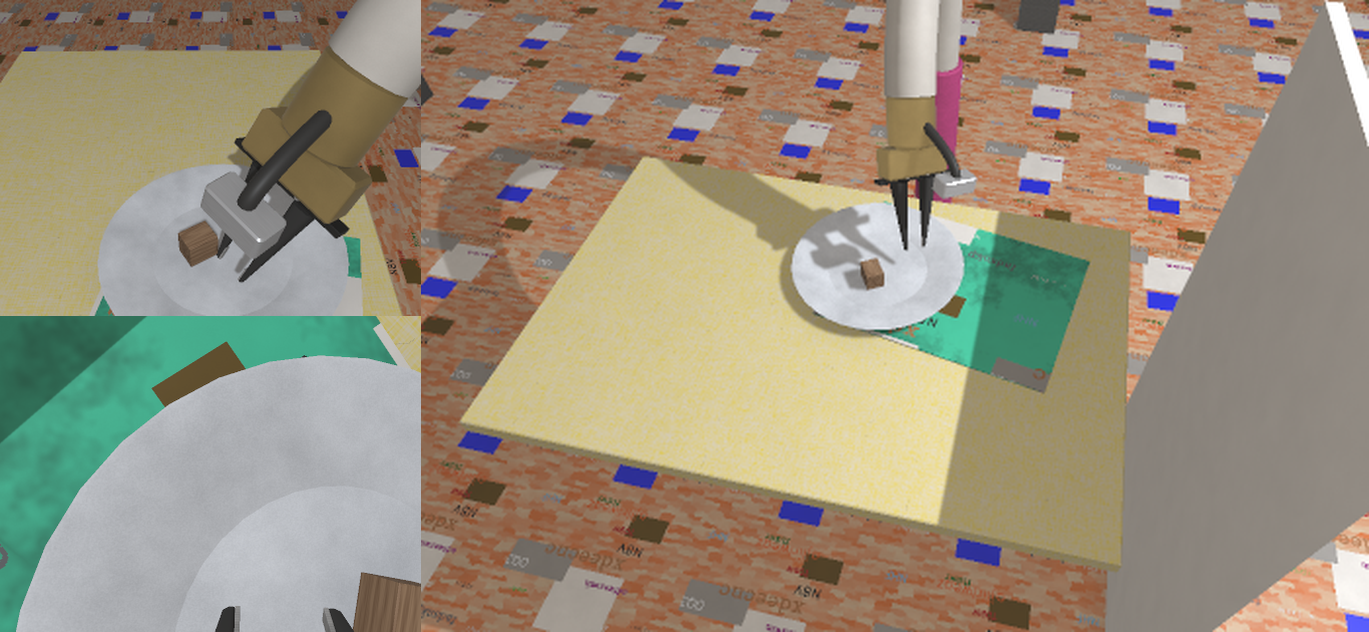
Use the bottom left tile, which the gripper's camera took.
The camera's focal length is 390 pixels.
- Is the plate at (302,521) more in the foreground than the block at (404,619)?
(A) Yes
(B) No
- B
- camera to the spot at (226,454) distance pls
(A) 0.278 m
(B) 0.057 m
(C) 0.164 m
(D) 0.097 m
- C
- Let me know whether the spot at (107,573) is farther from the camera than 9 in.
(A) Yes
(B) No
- B
